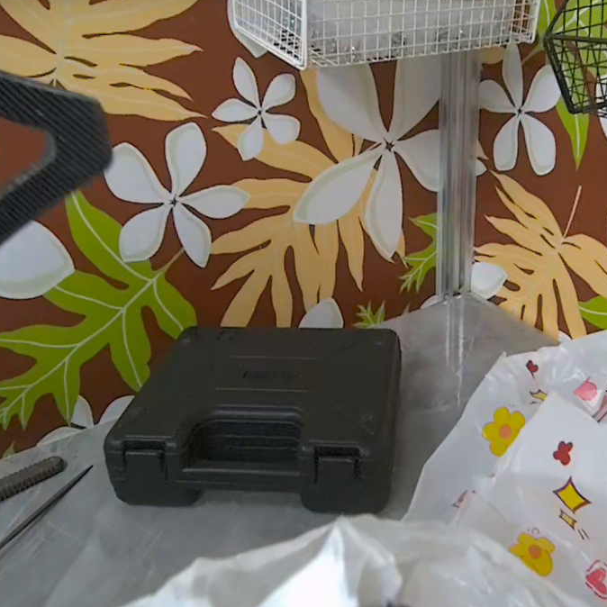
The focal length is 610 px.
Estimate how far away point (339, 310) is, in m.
0.804
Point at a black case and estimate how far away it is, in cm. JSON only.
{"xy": [264, 409], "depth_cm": 51.0}
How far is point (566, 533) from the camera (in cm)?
42.1
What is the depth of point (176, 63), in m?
0.587
